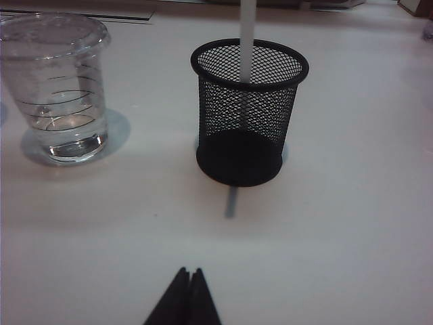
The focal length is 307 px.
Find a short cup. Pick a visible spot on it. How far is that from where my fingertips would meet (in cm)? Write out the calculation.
Where the fingertips would meet: at (191, 281), depth ≈ 9.6 cm
Short cup: at (60, 88), depth ≈ 23.0 cm
Ahead = object depth - fingertip depth = 23.0 - 9.6 = 13.4 cm
Right of the fingertips ≈ -11.0 cm
Down from the fingertips ≈ -9.1 cm
Total distance = sqrt(ahead^2 + right^2 + down^2) = sqrt(13.4^2 + (-11.0)^2 + (-9.1)^2) = 19.6 cm
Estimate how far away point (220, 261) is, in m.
0.215
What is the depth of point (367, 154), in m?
0.313
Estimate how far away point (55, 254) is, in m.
0.213
